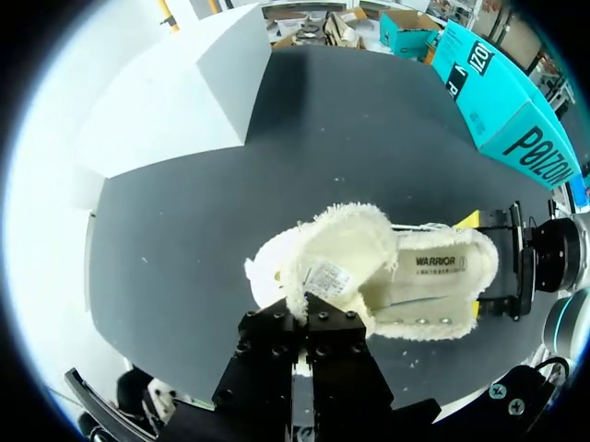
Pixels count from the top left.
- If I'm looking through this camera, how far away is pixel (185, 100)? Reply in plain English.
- Around 14.3 centimetres.
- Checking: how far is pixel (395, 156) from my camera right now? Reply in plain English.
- Estimated at 21.8 centimetres.
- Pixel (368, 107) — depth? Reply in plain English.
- Pixel (368, 107) sits about 23.9 centimetres away.
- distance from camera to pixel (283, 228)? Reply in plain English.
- 20.9 centimetres, roughly.
